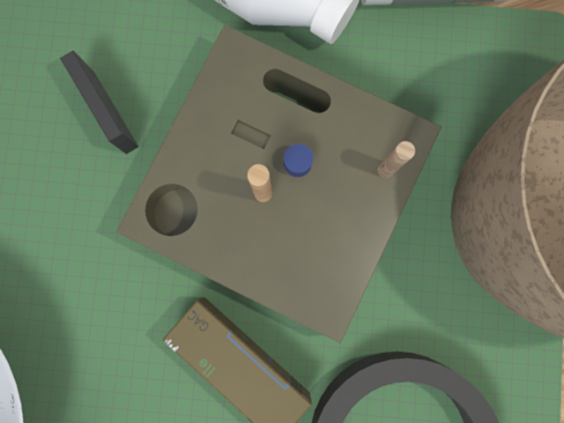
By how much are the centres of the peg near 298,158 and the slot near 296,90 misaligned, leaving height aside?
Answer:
3.9 cm
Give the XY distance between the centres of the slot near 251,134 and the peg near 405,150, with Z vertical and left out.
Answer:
7.2 cm
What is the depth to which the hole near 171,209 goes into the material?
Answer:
2.0 cm
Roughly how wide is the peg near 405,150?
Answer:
0.8 cm
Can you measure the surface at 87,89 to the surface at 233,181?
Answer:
9.4 cm
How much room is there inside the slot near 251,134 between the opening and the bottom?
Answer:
0.4 cm
